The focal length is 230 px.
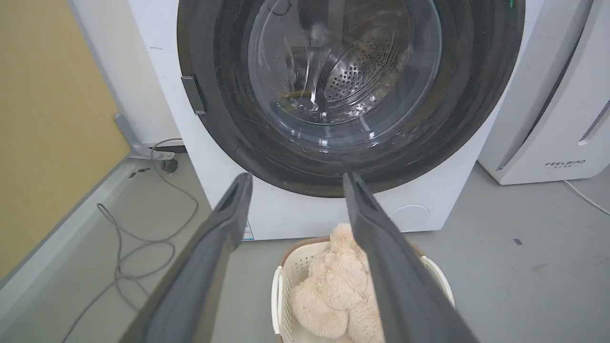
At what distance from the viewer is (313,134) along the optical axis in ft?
1.571

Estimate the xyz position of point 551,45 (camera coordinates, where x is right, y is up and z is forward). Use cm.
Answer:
(63.7, 30.9, 54.7)

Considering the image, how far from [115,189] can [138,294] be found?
21.24 inches

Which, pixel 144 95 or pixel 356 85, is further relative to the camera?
pixel 144 95

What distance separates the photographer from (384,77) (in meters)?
0.430

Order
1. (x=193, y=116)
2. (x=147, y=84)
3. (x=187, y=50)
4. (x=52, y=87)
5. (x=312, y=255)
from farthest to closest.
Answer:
(x=147, y=84), (x=52, y=87), (x=312, y=255), (x=193, y=116), (x=187, y=50)

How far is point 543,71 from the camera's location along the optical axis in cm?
57.9

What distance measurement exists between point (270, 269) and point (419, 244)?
41.4cm

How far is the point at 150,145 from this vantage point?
1.069 meters

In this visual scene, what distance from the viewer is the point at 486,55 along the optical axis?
1.045ft

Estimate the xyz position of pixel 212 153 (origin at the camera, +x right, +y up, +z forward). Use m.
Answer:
(-0.181, 0.025, 0.470)

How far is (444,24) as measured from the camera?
32.2 cm

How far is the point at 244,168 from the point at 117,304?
517 millimetres

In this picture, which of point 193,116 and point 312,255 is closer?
point 193,116

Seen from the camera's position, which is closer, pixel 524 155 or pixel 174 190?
pixel 524 155

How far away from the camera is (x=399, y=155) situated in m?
0.434

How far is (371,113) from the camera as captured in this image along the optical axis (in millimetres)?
464

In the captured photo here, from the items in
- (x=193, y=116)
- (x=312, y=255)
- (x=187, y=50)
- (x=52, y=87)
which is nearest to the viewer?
(x=187, y=50)

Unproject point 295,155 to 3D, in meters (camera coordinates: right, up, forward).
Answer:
(-0.013, 0.019, 0.453)

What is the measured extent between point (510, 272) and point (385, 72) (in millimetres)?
593

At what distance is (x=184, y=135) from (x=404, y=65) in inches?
16.75

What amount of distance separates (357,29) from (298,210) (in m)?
0.404

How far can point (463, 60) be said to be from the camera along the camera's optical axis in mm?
333
